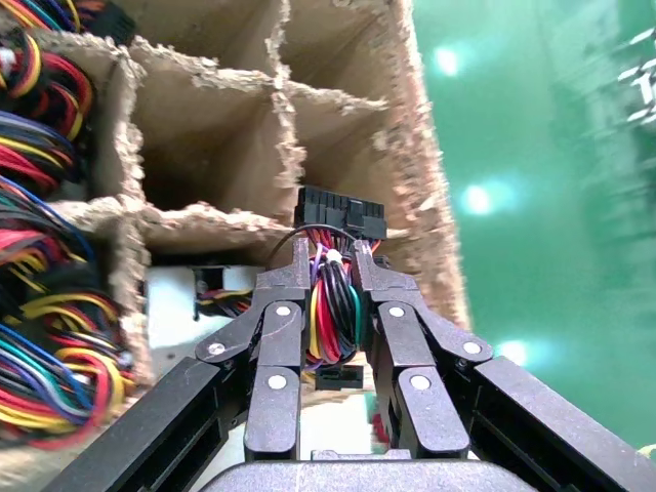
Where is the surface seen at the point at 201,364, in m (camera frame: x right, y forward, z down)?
(-0.027, 0.092, 0.025)

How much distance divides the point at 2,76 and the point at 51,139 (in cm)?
3.1

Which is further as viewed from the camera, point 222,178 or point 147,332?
point 222,178

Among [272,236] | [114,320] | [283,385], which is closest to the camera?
[283,385]

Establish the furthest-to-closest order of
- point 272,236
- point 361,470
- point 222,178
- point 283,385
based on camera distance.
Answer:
point 222,178 > point 272,236 > point 283,385 > point 361,470

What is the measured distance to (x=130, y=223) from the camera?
0.667 ft

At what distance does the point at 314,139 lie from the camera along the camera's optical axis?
0.326 meters

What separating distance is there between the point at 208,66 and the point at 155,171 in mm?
102

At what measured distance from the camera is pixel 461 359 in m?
0.097

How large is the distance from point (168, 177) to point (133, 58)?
0.374 ft

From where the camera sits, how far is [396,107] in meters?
0.315

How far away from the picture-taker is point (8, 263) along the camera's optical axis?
17.7 cm

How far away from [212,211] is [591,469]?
18.9cm

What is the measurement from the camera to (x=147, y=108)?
0.248 m

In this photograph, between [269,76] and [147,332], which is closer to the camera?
[147,332]

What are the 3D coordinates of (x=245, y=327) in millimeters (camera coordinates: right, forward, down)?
(-20, 106, 20)

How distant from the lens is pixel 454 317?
287 mm

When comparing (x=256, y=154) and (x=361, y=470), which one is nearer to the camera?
(x=361, y=470)

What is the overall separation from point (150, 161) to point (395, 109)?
0.173m

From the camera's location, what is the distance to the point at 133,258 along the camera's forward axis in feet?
0.669

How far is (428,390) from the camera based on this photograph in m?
0.086

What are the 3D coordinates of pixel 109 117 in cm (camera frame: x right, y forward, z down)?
(-11.3, 22.4, -6.6)

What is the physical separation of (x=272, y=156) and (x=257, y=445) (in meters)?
0.216
